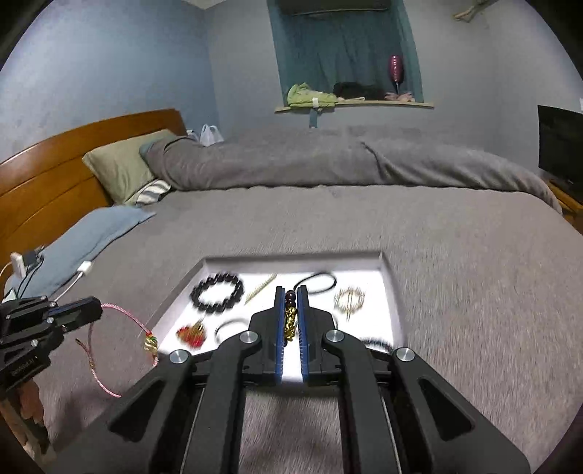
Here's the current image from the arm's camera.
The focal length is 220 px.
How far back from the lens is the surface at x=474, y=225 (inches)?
14.1 inches.

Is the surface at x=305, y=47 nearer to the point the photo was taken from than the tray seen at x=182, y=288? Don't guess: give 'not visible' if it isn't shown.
Nope.

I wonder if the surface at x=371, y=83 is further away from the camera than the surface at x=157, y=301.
Yep.

